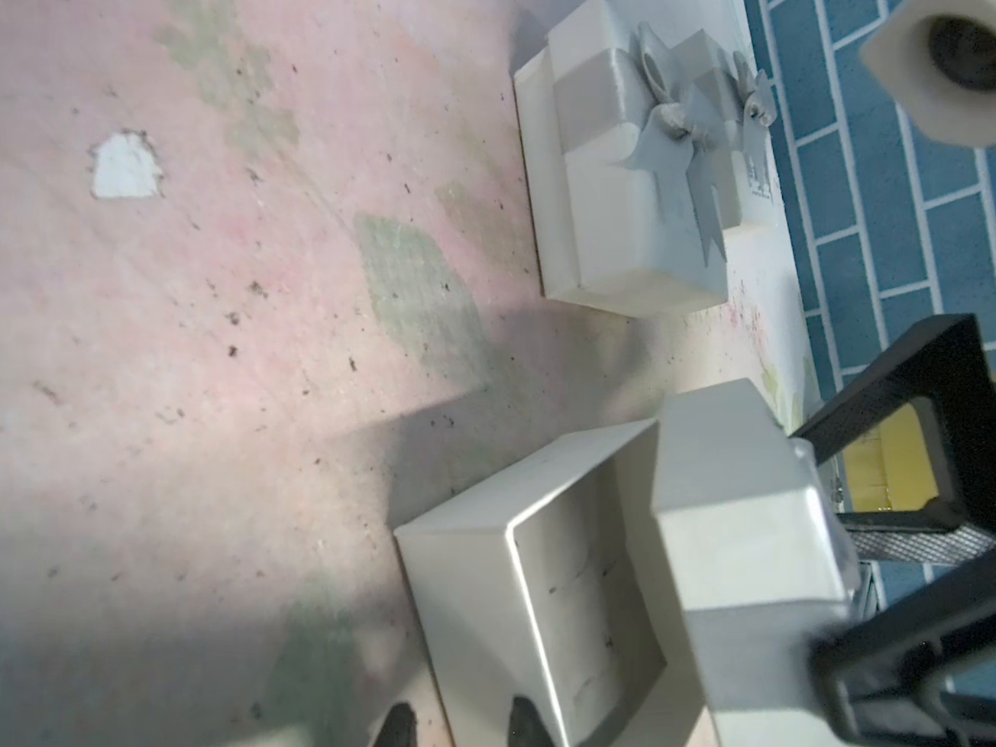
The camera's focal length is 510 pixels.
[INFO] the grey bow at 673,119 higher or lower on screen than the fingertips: higher
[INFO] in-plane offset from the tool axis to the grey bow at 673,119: 6 centimetres to the right, then 9 centimetres up
